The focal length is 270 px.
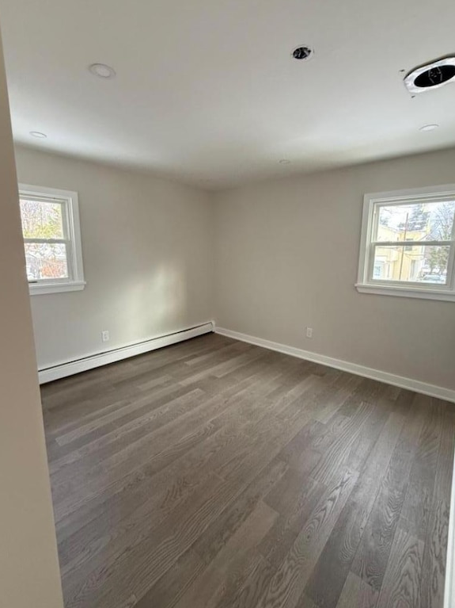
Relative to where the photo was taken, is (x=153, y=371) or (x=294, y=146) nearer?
(x=294, y=146)

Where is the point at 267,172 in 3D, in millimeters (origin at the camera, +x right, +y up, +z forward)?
(515, 1707, 3403)

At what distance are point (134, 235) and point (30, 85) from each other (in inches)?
80.6

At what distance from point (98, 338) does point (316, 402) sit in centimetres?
271

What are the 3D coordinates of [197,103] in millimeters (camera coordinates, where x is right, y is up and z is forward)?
(-203, 1358, 1768)

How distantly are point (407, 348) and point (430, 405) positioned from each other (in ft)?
1.92

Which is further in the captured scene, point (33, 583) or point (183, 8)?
point (183, 8)

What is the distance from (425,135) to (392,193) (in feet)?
2.18

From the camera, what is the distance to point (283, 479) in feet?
5.97

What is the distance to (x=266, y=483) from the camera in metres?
1.79

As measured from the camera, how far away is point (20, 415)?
0.69 metres

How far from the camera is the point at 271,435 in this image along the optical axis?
223cm

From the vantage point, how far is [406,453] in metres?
2.05

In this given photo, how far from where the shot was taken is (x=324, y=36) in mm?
1199

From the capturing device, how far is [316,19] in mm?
1114

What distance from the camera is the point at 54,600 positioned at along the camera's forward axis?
88 cm

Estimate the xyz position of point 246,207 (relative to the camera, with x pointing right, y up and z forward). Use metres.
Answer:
(0.30, 1.51, 4.10)

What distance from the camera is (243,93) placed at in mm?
1649

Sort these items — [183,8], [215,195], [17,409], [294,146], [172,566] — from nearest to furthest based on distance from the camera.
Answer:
[17,409]
[183,8]
[172,566]
[294,146]
[215,195]

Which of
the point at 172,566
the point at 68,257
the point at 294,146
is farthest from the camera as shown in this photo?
the point at 68,257

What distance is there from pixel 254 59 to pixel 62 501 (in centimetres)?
272

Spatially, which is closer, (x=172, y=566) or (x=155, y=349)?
(x=172, y=566)

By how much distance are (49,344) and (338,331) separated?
3.44m
